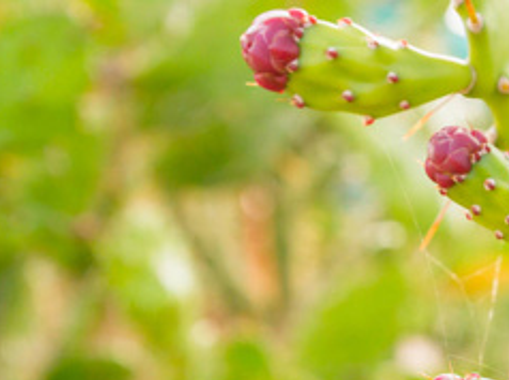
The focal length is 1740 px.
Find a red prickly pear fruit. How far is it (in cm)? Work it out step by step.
Pixel: (274, 45)
Opposite edges: (259, 86), (289, 9)
Span in pixels = sqrt((289 - 259)^2 + (86 - 9)^2) = 83 px
Real span ≈ 2.0 cm
Depth = focal length * real span / span in pixels = 1740 * 2.0 / 83 = 41.9 cm
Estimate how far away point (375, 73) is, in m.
0.44
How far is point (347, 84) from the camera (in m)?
0.43
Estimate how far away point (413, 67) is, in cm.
44.5
